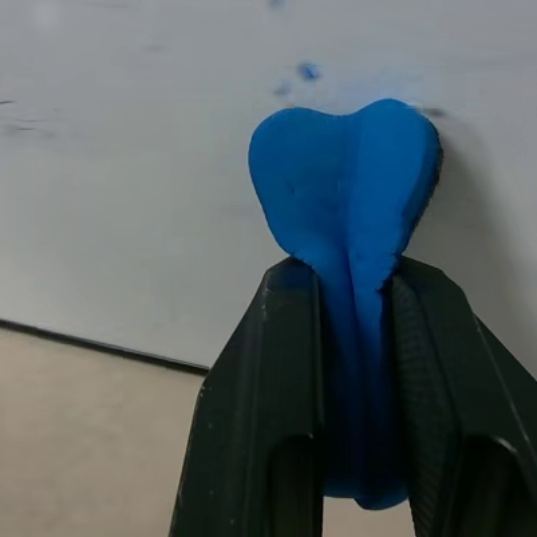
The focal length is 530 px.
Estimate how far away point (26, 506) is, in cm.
14.7
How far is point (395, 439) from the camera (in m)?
0.074
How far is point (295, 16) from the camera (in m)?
0.098
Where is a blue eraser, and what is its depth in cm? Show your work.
Location: (343, 182)
Edges: (341, 117), (379, 507)
Span in the image = sqrt((379 - 341)**2 + (507 - 117)**2) = 392 px
True span ~ 6.3 cm
Distance from the camera = focal length * true span / span in the image = 530 * 6.3 / 392 = 8.5 cm
